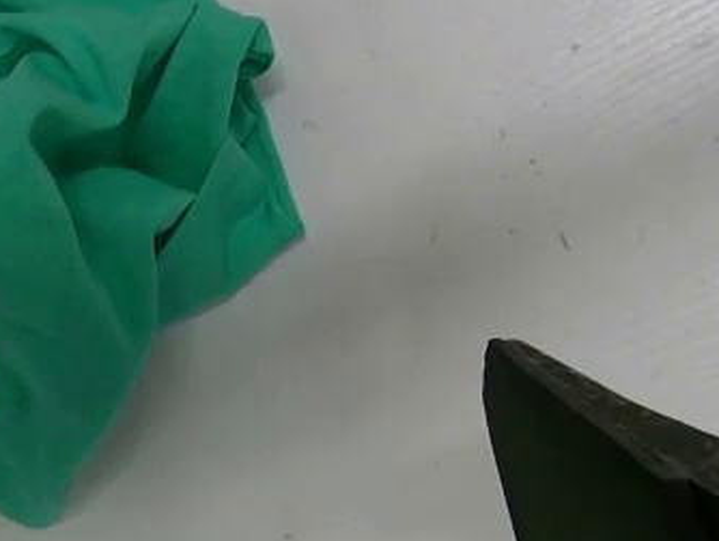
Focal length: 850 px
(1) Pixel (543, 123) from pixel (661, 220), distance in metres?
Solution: It's about 0.036 metres.
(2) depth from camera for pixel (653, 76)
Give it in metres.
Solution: 0.204 metres.
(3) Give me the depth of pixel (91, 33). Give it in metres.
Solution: Roughly 0.199 metres from the viewpoint.
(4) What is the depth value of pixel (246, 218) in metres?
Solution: I'd estimate 0.223 metres.
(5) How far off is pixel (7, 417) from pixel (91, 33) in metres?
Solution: It's about 0.102 metres.
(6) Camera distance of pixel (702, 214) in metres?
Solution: Estimated at 0.199 metres.
